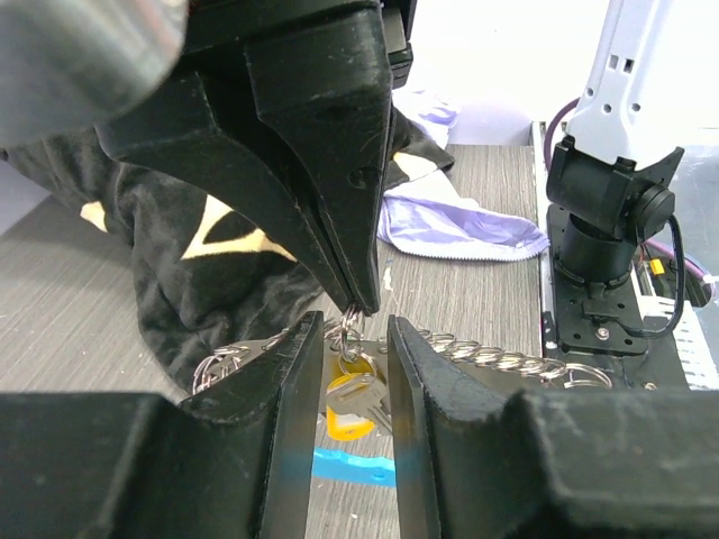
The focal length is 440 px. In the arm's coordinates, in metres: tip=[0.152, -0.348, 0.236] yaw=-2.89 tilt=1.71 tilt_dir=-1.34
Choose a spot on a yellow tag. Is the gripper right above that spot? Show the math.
Yellow tag: pixel (348, 427)
Where the gripper would land: (353, 321)
Error right in the picture: about -0.012 m
Error up in the picture: about 0.000 m
Picture right, in the arm's axes = (cos(yaw), sin(yaw)) = (cos(-2.89), sin(-2.89)) = (-0.969, -0.249)
Picture up, in the arm's axes = (-sin(yaw), cos(yaw)) = (0.249, -0.969)
Move = error right * picture right + error up * picture up = -0.012 * (-0.969, -0.249) + 0.000 * (0.249, -0.969) = (0.012, 0.003) m
New position = tip + move = (0.152, -0.348) + (0.012, 0.003) = (0.164, -0.345) m
Distance to move = sqrt(0.012^2 + 0.003^2) = 0.012 m
Lined up (within 0.02 m)? 0.012 < 0.02, so yes
